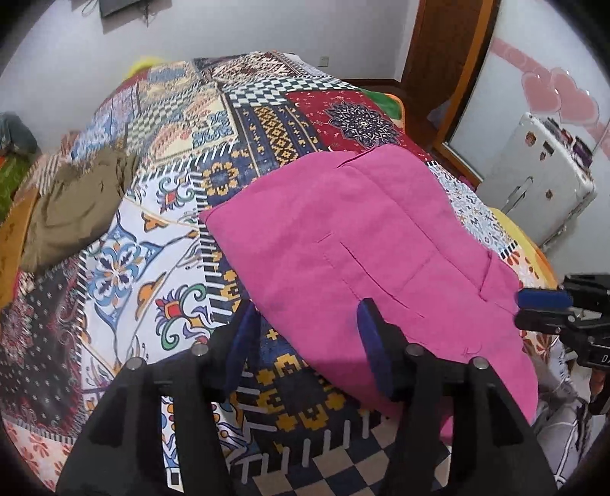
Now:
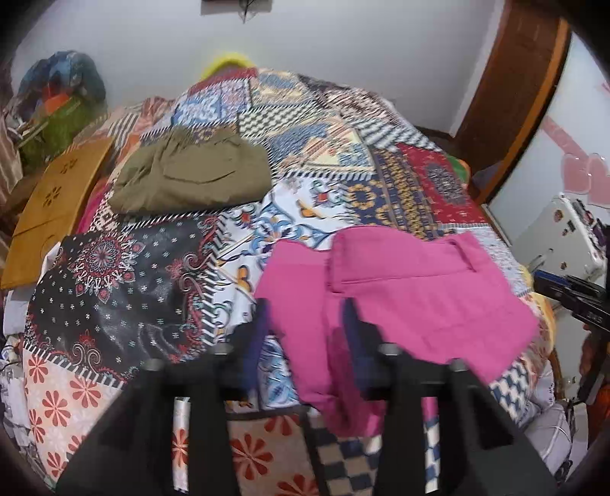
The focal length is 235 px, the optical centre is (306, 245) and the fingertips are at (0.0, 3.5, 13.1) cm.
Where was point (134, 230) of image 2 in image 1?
[26, 294]
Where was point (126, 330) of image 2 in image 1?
[40, 389]
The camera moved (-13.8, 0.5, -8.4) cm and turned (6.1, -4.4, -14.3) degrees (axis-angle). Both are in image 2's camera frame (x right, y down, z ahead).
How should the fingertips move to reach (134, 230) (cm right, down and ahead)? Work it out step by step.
Match in image 1: (26, 294)
Lens distortion: too large to triangulate
Estimated depth ≈ 22.2 cm
Right of the camera ≈ -20.3 cm
Down from the camera ≈ -1.8 cm
Offset = (right, down, depth) − fingertips = (-20.3, -1.8, 22.2) − (0.0, 3.5, 13.1) = (-20.3, -5.3, 9.1) cm
Would closing now pinch that exact spot? no
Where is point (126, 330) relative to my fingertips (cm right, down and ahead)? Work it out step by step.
Match in image 1: (40, 389)
Lens distortion: too large to triangulate
Estimated depth ≈ 17.0 cm
Right of the camera ≈ -17.7 cm
Down from the camera ≈ 8.4 cm
Offset = (right, down, depth) − fingertips = (-17.7, 8.4, 17.0) − (0.0, 3.5, 13.1) = (-17.7, 4.9, 3.9) cm
Would closing now pinch that exact spot? no
